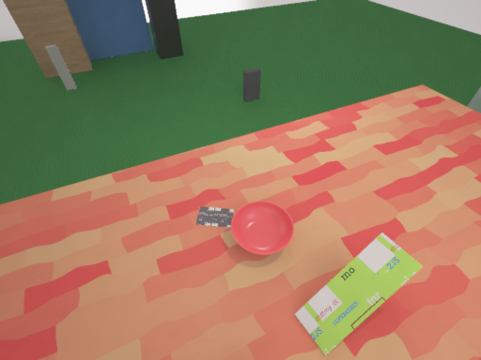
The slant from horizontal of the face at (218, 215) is 0 deg.
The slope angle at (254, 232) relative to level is 0 deg.
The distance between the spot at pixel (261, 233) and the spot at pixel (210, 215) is 133mm.
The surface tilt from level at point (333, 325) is 31 deg.
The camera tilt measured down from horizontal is 46 deg.
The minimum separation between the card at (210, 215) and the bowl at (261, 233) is 24mm.
